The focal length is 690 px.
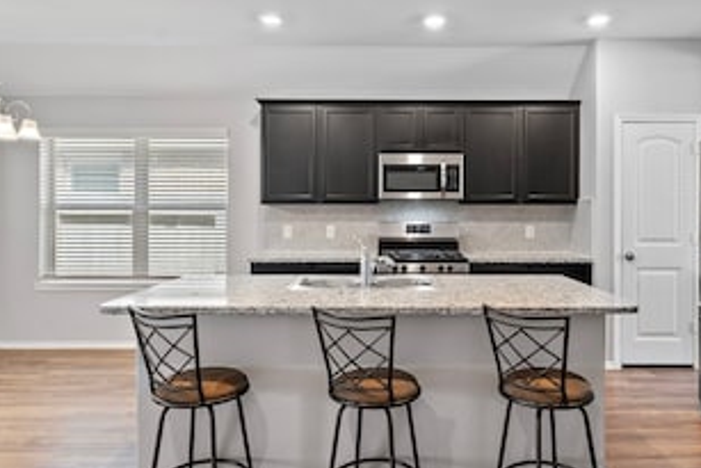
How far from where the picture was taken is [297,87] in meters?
6.31

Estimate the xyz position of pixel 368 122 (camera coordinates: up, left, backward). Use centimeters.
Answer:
(101, -18, -612)

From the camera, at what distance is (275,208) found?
21.3 feet

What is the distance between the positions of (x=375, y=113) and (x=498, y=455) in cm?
358

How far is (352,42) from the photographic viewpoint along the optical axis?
5624 millimetres

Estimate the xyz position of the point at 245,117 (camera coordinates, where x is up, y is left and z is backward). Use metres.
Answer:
(1.10, 0.97, -6.50)

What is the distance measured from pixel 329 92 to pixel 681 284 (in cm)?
348

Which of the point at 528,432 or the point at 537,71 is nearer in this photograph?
the point at 528,432

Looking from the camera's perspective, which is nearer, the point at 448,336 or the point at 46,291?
the point at 448,336

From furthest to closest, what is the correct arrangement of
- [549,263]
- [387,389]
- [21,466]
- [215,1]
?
[549,263] → [215,1] → [21,466] → [387,389]

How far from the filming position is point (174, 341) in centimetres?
342

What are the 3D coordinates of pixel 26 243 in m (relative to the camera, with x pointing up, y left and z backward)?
(-0.07, 3.00, -6.67)

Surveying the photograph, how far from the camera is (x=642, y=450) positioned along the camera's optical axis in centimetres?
374

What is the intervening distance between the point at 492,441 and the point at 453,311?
0.79 meters

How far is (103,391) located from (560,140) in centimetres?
425

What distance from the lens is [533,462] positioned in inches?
119

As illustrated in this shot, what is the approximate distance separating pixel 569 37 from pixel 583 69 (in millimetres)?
543

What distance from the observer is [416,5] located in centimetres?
458

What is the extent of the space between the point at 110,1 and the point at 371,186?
8.49 ft

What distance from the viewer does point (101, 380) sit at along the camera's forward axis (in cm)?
545

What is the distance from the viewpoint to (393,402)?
114 inches

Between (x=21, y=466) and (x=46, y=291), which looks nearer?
(x=21, y=466)

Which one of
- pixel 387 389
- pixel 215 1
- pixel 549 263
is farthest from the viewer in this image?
pixel 549 263
